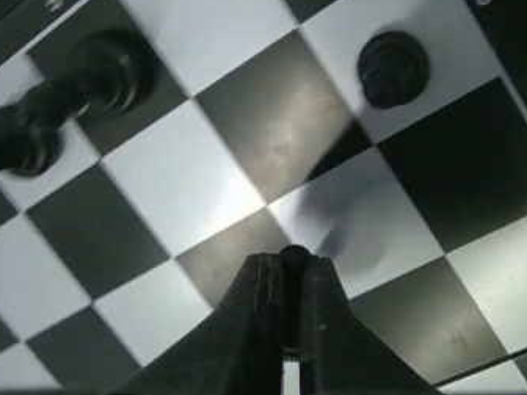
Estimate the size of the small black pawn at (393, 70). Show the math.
True size ≈ 1.5 cm
Opposite edges: (383, 33), (403, 103)
Apparent size = √((403 − 383)² + (103 − 33)²) = 73 px
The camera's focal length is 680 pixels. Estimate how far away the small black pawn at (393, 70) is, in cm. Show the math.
Depth = focal length × true size ÷ apparent size = 680 × 1.5 ÷ 73 = 14.0 cm
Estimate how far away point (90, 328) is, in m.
0.196
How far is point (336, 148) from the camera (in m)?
0.159
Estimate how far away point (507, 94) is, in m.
0.145
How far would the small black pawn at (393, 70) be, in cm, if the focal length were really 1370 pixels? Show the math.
Depth = focal length × true size ÷ apparent size = 1370 × 1.5 ÷ 73 = 28.2 cm
